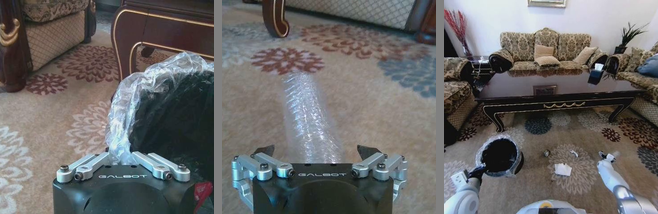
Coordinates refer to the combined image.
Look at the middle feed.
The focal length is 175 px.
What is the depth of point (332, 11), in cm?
106.2
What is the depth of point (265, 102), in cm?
35.2
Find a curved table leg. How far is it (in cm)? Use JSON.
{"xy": [276, 20], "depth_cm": 65.6}
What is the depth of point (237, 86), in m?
0.394
